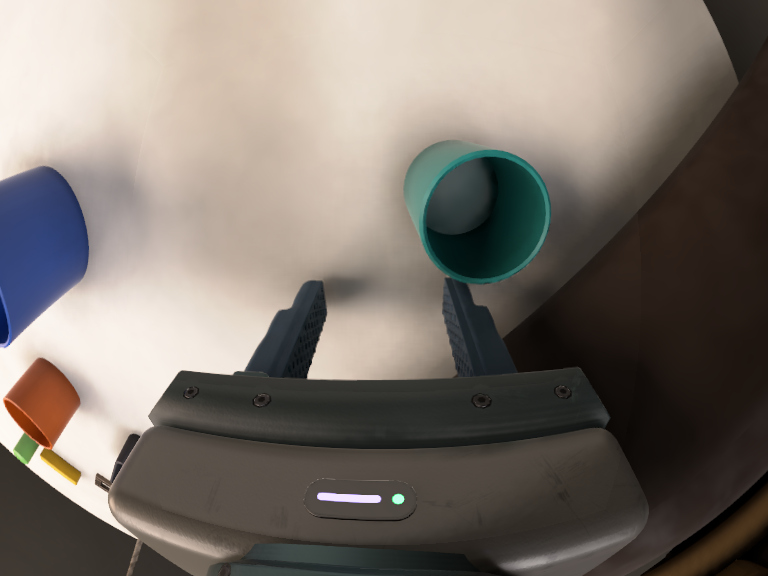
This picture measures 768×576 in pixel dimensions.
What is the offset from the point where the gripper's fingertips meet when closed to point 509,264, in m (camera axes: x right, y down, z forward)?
(0.047, -0.013, -0.047)

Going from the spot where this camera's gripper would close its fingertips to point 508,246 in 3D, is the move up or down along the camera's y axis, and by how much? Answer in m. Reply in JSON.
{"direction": "up", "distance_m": 0.021}

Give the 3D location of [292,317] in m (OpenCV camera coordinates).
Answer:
(-0.037, 0.012, 0.127)

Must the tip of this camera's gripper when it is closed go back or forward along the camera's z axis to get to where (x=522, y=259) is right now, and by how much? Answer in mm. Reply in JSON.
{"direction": "back", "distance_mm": 51}

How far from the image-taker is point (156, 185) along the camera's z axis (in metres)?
0.136

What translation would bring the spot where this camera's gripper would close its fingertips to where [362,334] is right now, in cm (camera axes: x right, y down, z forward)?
(-1.2, 2.2, 2.2)

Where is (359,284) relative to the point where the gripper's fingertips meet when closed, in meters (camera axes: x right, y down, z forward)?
(-0.013, -0.006, 0.006)

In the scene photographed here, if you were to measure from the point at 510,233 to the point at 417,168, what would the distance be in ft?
0.154

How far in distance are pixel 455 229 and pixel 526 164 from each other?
6.3 centimetres

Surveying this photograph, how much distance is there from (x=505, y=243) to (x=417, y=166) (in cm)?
4.8

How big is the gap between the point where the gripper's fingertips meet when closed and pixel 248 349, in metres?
0.094

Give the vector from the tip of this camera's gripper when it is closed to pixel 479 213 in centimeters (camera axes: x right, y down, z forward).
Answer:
(4.6, -4.0, -1.2)

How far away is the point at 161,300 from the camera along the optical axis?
169 millimetres

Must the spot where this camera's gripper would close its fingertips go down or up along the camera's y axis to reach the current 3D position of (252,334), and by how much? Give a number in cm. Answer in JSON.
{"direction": "down", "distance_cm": 2.4}

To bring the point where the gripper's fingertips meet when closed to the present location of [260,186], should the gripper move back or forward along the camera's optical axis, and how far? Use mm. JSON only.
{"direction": "back", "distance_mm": 21}

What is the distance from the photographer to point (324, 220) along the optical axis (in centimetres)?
15.3

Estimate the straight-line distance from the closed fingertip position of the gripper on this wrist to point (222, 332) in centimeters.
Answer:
10.2

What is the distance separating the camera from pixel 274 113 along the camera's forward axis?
12.6 centimetres

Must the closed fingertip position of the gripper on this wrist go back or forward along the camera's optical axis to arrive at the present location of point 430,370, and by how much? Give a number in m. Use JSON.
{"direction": "forward", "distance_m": 0.038}

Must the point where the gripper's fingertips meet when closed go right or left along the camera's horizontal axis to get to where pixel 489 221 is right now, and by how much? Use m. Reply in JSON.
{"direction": "right", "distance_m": 0.050}
